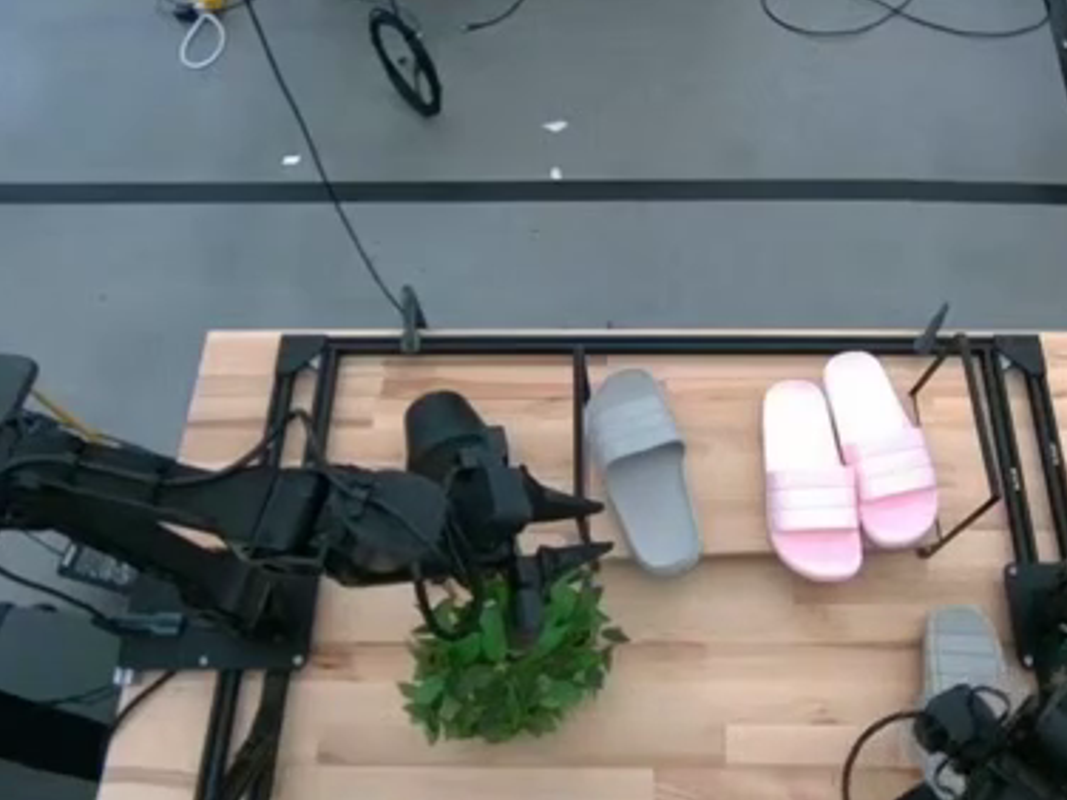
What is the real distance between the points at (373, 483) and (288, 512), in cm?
9.1
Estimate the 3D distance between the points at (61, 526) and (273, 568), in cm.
22.7
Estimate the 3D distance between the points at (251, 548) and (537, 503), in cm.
21.8
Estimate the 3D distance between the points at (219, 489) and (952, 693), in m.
0.635
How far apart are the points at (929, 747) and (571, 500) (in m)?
0.381
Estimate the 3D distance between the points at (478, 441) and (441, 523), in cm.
8.8
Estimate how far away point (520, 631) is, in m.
0.665
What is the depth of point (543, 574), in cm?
69.6
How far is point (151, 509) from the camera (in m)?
0.647
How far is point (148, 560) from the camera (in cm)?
81.7
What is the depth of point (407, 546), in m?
0.597
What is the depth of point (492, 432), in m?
0.733
